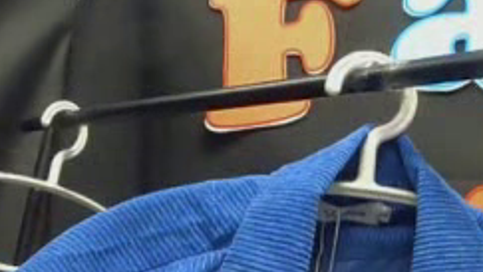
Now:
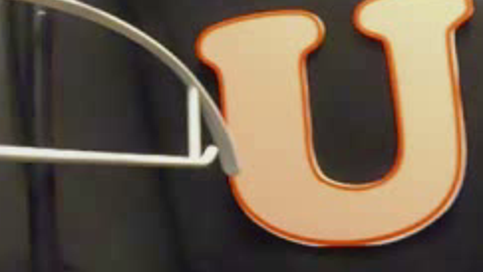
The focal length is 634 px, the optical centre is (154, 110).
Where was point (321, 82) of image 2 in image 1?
hidden
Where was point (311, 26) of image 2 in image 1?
hidden
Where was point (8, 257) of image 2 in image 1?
out of view
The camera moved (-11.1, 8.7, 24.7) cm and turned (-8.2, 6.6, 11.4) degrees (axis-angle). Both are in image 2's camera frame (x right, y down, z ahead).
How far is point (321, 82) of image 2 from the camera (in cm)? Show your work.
Same point in image 1: hidden, so can't triangulate
Estimated depth: about 70.0 cm
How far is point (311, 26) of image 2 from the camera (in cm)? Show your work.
Same point in image 1: hidden, so can't triangulate
Estimated depth: about 70.7 cm
